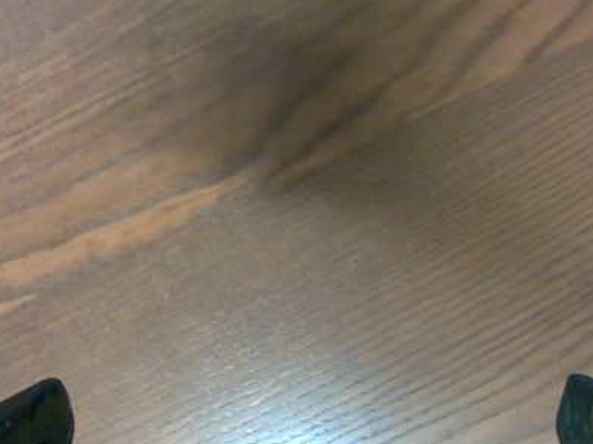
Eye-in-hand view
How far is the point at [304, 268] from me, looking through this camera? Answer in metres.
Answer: Looks like 0.250 m.
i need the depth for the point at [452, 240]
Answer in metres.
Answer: Around 0.246 m.
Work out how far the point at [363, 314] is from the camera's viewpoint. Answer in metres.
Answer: Roughly 0.245 m.
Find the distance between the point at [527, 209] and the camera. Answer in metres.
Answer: Roughly 0.244 m.
